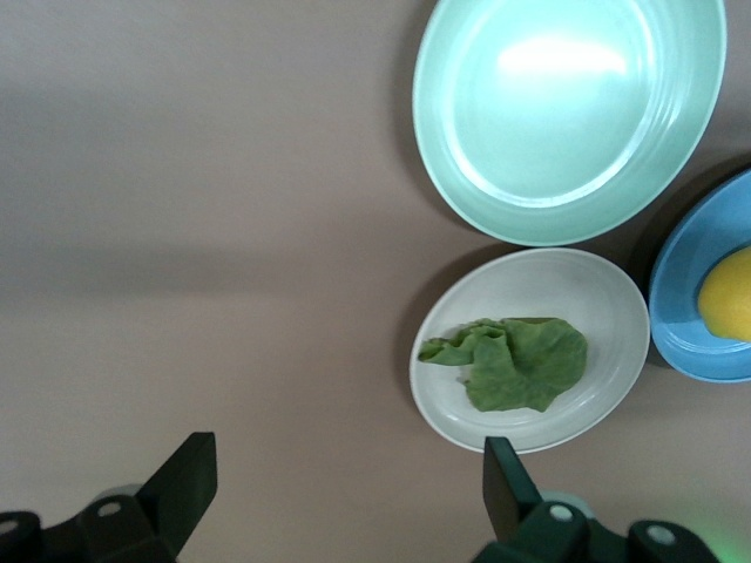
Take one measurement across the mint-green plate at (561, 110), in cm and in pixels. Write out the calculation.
Real size ≈ 19.4 cm
Opposite edges: (414, 123), (706, 123)
Size in pixels = 706 − 414 = 292 px
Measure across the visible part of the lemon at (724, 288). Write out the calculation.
Real size ≈ 6.1 cm
Opposite edges: (724, 258), (724, 337)
Size in pixels = 337 − 258 = 79 px
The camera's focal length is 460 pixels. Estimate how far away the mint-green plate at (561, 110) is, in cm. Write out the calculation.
Depth = focal length × real size / size in pixels = 460 × 19.4 / 292 = 30.6 cm
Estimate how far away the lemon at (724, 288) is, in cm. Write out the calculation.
Depth = focal length × real size / size in pixels = 460 × 6.1 / 79 = 35.5 cm
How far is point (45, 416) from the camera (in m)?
0.377
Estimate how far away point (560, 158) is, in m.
0.321
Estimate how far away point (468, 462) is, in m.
0.442
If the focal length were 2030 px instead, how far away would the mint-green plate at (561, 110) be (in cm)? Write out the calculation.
Depth = focal length × real size / size in pixels = 2030 × 19.4 / 292 = 134.9 cm
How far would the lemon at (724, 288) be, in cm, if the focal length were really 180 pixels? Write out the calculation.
Depth = focal length × real size / size in pixels = 180 × 6.1 / 79 = 13.9 cm
